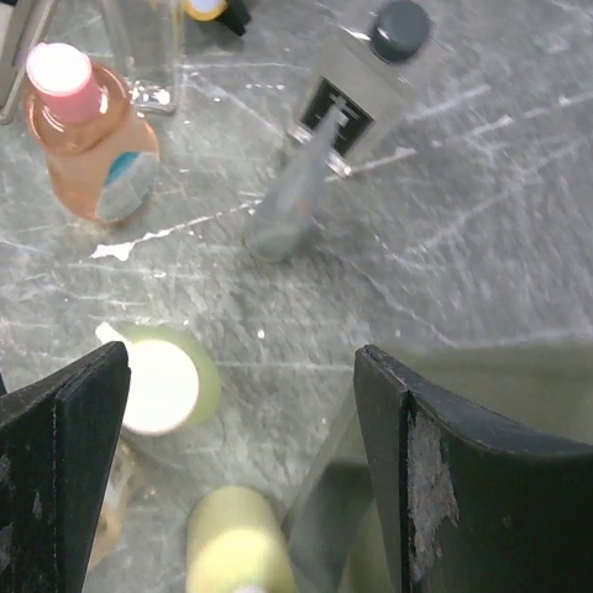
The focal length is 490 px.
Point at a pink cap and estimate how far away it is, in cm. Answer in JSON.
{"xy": [57, 67], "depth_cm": 24.1}
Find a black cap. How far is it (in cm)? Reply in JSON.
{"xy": [400, 30], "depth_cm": 29.4}
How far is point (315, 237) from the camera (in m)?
0.460
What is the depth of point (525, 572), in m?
0.059
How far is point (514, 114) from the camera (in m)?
0.501
